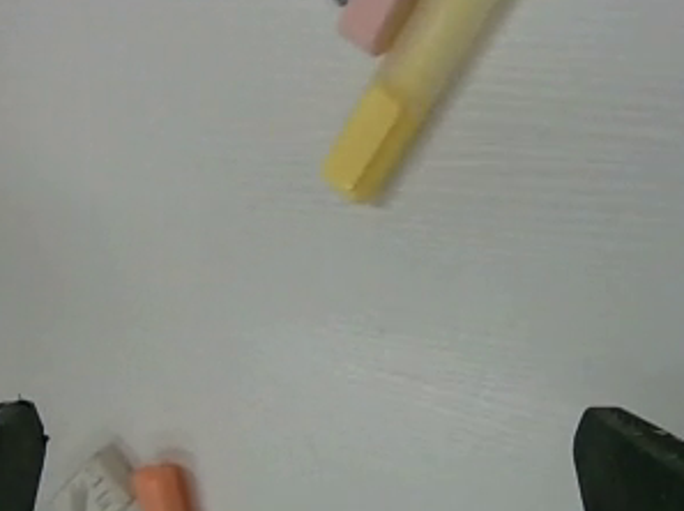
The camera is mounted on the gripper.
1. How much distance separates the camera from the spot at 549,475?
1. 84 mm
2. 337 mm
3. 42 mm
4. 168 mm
2
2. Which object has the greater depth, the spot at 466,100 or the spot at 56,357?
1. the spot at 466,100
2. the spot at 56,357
2
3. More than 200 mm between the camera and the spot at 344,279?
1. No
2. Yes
2
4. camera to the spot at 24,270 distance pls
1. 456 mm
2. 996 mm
1
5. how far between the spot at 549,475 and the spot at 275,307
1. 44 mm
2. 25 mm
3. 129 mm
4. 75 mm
3
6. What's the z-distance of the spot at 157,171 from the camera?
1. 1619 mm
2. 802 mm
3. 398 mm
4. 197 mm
3
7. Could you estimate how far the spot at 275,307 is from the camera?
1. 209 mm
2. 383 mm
2
